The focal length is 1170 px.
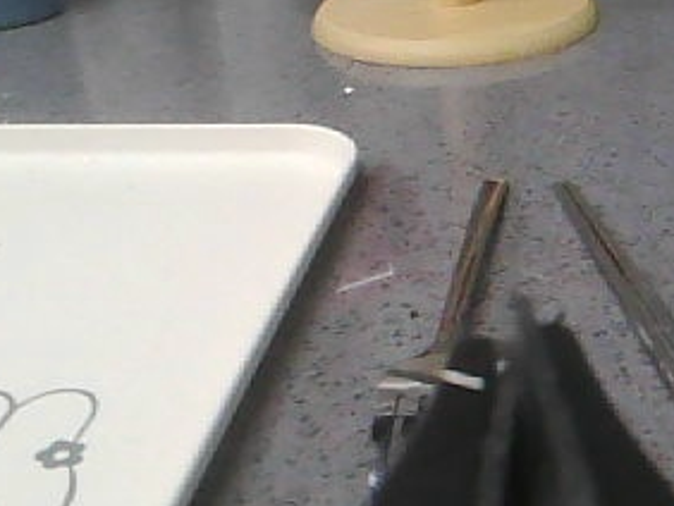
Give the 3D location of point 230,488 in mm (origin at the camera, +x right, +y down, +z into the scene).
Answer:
(-24, 53, 287)

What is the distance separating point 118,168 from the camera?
18.35 inches

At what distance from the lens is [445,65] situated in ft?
1.812

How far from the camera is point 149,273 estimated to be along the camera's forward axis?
1.267 feet

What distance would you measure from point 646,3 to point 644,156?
0.708 feet

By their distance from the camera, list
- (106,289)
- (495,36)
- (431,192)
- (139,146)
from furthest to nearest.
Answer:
(495,36) → (139,146) → (431,192) → (106,289)

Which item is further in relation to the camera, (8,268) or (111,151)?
(111,151)

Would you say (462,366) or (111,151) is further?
(111,151)

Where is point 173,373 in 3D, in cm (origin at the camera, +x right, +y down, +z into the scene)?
(-4.3, 3.1, 33.2)

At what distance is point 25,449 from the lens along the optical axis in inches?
12.18

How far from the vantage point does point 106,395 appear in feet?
1.069

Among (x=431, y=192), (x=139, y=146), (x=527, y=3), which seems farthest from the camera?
(x=527, y=3)

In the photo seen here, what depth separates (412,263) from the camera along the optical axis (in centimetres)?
37.6

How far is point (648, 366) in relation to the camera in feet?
1.017

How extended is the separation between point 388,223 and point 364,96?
5.21 inches

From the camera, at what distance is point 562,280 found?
356 mm

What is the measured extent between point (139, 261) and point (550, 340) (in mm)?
295

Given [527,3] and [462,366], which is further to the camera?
[527,3]

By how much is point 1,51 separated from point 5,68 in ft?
0.106

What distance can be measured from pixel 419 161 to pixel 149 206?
0.327 feet

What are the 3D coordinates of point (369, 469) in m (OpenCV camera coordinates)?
(0.008, 0.050, 0.287)

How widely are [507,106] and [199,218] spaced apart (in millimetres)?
150

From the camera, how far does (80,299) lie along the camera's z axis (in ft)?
1.230
